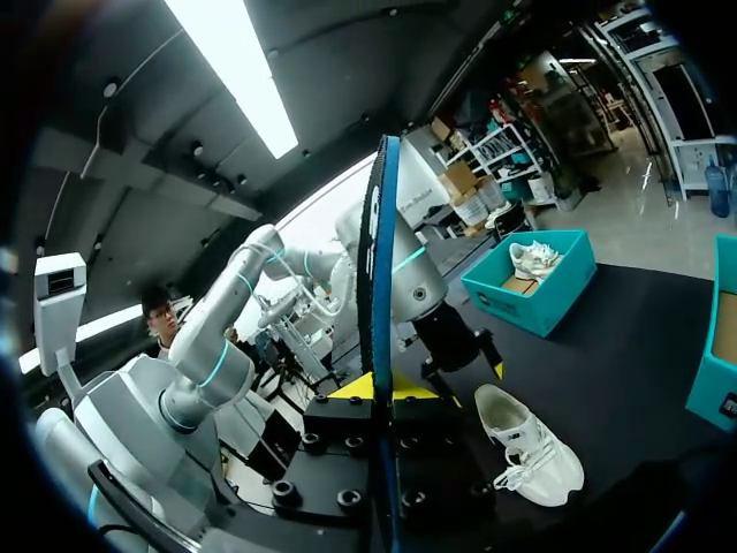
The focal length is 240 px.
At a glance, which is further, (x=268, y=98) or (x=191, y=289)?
(x=191, y=289)

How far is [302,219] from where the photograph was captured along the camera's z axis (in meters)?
4.63

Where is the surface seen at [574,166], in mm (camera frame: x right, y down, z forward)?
(2742, -1695, 2384)

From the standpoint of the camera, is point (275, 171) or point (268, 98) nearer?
point (268, 98)

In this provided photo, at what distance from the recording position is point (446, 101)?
144.61 inches

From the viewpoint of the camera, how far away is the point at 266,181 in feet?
13.39

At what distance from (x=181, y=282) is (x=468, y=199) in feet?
19.99

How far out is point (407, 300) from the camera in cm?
33.4

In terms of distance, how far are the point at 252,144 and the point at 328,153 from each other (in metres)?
1.99

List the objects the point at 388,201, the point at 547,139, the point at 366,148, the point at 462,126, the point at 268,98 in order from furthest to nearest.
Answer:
the point at 366,148, the point at 462,126, the point at 547,139, the point at 268,98, the point at 388,201

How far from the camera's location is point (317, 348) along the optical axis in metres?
2.74

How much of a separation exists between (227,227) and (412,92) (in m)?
4.66

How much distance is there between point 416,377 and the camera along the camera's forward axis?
30.02 inches

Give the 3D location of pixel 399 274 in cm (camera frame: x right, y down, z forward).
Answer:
(2.0, -1.2, 33.0)

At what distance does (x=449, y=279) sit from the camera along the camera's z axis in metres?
1.38

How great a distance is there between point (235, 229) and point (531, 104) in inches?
227.04

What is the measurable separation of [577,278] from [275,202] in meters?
5.09

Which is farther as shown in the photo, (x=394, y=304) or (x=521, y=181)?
(x=521, y=181)

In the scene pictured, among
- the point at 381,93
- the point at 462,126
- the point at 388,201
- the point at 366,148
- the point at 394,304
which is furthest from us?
the point at 366,148

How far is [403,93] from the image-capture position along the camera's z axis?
12.073 ft

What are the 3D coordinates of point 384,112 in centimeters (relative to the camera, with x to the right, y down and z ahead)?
(-0.8, -382.4, 442.6)

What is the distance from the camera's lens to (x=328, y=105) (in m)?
3.14

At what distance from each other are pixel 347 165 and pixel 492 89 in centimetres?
321.2
